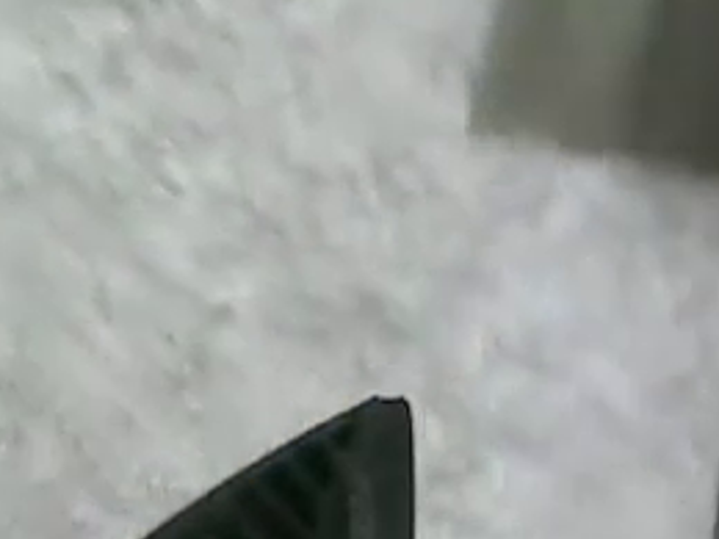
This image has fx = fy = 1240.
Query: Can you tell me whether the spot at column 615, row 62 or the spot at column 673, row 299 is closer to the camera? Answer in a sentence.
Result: The spot at column 615, row 62 is the nearer one.
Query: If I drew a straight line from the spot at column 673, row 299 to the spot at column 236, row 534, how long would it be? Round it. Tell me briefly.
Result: Around 7 centimeters.
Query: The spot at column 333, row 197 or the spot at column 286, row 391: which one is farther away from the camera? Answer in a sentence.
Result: The spot at column 286, row 391 is further.
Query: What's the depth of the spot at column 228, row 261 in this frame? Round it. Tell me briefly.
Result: Depth: 17 centimeters.
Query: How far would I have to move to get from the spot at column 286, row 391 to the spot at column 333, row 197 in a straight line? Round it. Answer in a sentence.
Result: I get 4 centimeters.
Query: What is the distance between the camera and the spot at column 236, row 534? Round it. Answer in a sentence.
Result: The spot at column 236, row 534 sits about 11 centimeters away.
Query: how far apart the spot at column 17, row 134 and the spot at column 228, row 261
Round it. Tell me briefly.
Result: Roughly 3 centimeters in a straight line.
